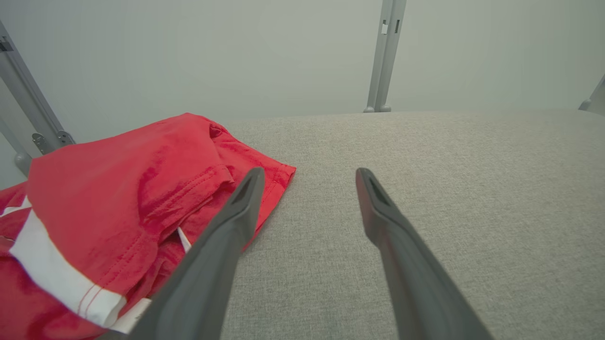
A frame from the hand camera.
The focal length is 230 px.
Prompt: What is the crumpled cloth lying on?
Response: It is lying on a speckled grey surface.

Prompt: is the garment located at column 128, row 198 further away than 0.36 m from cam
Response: no

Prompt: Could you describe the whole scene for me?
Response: Two grey gripper fingers extend over a speckled grey surface, with a bunched-up red cloth with white parts lying on the left. Behind it is a plain pale wall or panel with metal frame pieces. The right side of the surface is empty.

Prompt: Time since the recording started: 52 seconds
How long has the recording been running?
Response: 52 seconds

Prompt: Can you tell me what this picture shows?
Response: A robot gripper's two grey fingers reach over a grey surface where a crumpled piece of red and white fabric lies to the left.

